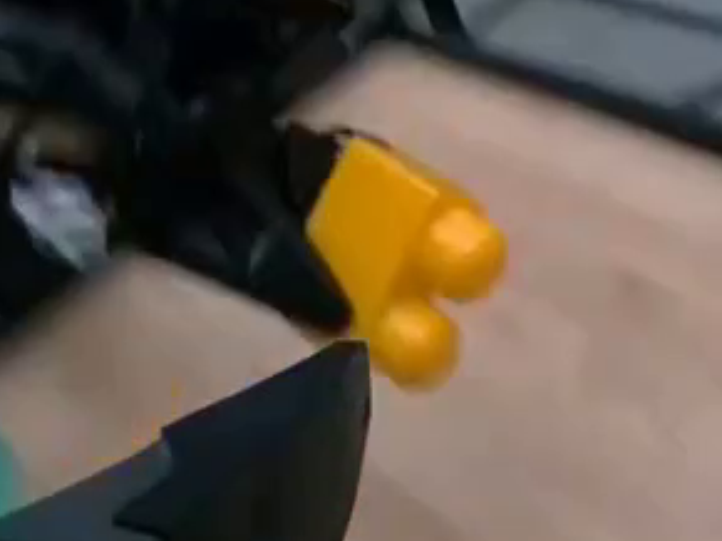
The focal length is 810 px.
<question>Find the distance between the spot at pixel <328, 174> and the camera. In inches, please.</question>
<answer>It's roughly 11.6 in from the lens.</answer>
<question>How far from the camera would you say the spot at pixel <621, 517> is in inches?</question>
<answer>The depth is 15.6 in.</answer>
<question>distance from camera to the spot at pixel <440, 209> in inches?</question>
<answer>10.0 in, roughly.</answer>
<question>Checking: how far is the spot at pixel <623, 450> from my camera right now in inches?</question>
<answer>16.5 in from the camera.</answer>
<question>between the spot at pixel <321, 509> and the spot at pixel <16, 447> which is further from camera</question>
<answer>The spot at pixel <16, 447> is farther.</answer>
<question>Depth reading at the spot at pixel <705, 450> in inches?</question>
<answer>I'd say 15.7 in.</answer>
